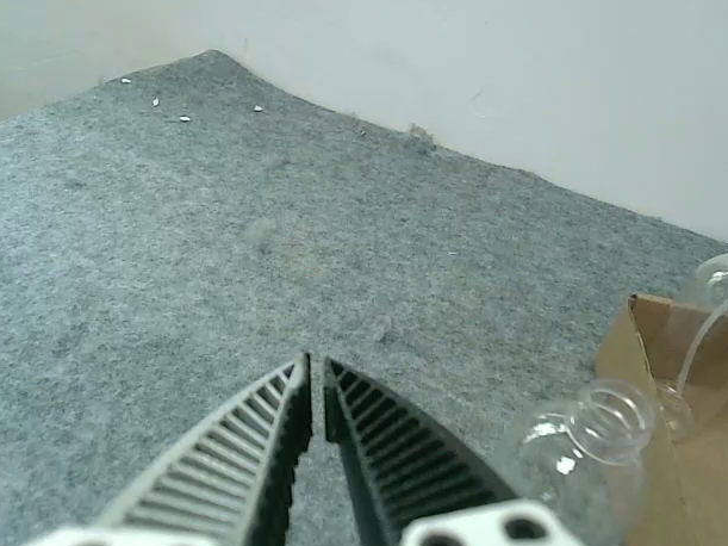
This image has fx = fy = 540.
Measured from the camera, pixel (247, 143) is 21 in away.
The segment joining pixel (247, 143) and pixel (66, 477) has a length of 14 in.
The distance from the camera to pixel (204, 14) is 26 in.
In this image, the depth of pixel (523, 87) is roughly 20 in.
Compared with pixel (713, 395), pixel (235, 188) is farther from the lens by 6 in.
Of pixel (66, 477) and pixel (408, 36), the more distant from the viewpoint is pixel (408, 36).
